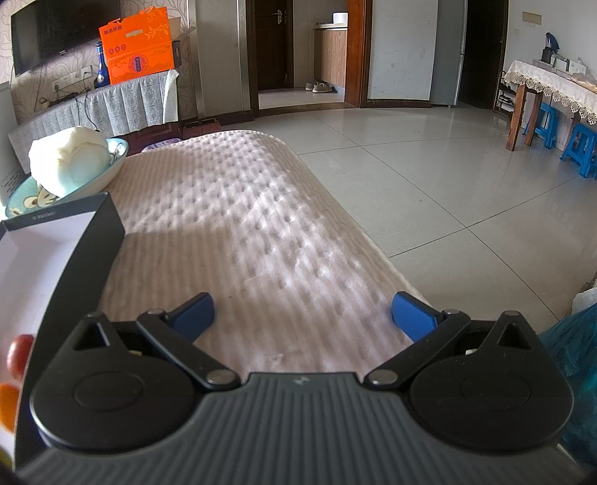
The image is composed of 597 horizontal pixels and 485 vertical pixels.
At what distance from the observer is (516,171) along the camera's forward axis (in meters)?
1.395

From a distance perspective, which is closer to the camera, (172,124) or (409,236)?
(409,236)

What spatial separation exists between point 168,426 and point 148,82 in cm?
161.2

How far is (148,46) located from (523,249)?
1.991 metres

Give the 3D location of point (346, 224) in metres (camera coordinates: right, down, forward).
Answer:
(0.036, -0.004, 0.223)

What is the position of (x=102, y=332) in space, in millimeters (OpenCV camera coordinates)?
(-60, 31, 63)

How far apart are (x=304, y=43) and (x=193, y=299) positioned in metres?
3.410

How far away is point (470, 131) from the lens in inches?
77.24

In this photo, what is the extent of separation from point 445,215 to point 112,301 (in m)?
1.110

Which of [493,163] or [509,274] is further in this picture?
[493,163]

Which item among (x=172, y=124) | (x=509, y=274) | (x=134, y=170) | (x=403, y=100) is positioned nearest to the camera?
(x=134, y=170)

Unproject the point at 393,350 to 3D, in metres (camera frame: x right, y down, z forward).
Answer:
(0.047, 0.063, 0.130)

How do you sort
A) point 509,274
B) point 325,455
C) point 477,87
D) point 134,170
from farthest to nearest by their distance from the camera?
1. point 477,87
2. point 509,274
3. point 134,170
4. point 325,455

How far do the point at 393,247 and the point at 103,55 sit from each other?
1.946 m

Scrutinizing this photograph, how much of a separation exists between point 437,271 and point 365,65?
1.940 m

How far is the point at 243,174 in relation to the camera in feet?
0.914

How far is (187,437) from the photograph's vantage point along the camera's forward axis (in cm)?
3.7

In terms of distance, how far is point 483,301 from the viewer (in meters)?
0.674

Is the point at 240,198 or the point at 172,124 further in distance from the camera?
the point at 172,124

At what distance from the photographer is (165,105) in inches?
50.67

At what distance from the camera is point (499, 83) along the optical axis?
102.91 inches

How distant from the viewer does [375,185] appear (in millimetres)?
1186

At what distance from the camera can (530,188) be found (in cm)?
123.3
